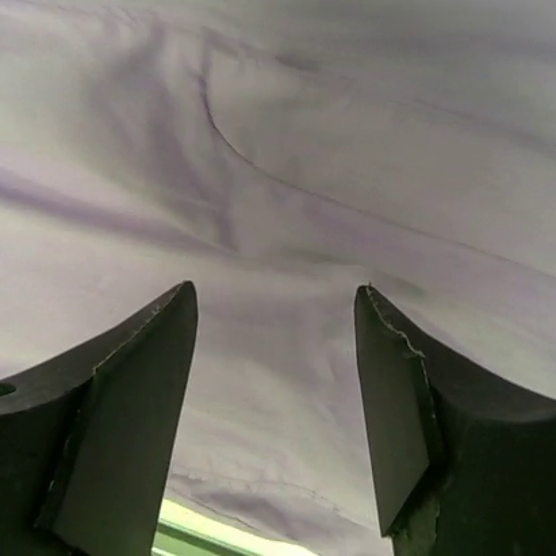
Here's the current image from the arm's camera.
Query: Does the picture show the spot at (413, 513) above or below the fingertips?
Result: Below.
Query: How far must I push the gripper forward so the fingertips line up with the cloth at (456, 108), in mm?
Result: Approximately 43 mm.
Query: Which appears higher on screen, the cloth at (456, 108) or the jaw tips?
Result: The cloth at (456, 108).
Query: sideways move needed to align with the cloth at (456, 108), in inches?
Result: 2.0 in right.
